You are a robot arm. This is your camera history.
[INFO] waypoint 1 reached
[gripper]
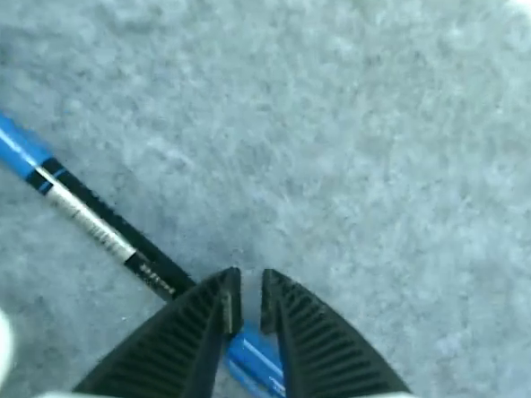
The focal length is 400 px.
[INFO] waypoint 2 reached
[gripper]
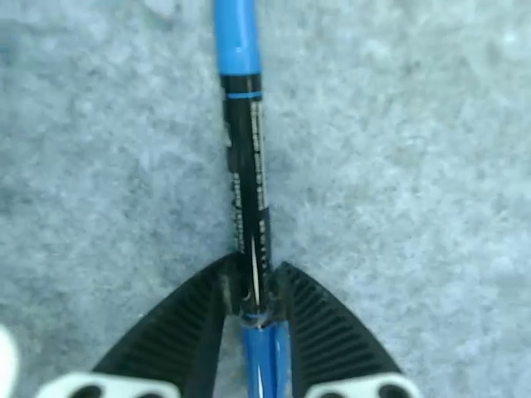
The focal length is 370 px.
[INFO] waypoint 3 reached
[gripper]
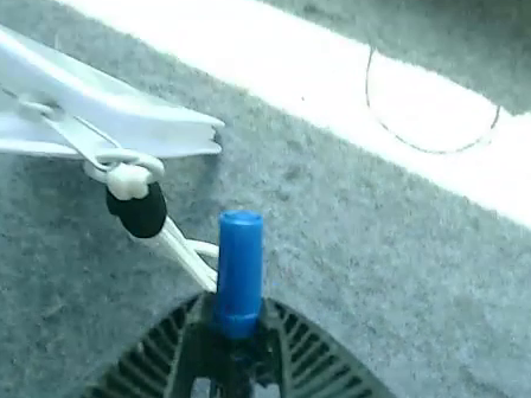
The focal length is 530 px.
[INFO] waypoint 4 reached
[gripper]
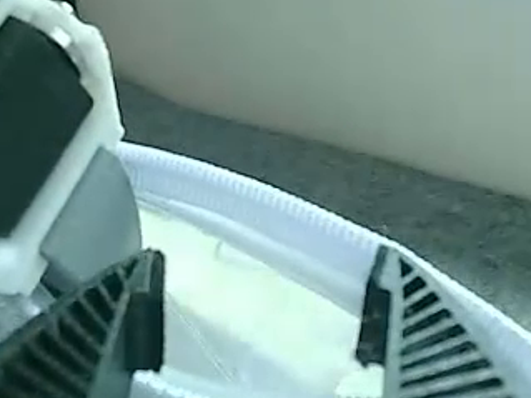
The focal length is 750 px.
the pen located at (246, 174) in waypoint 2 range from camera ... 0.096 metres
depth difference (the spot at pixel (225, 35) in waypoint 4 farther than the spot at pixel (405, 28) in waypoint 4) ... 0.102 metres
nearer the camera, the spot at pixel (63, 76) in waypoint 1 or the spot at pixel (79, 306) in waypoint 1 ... the spot at pixel (63, 76) in waypoint 1
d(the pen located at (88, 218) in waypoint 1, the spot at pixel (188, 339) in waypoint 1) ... 0.048 metres
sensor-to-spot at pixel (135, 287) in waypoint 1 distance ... 0.131 metres
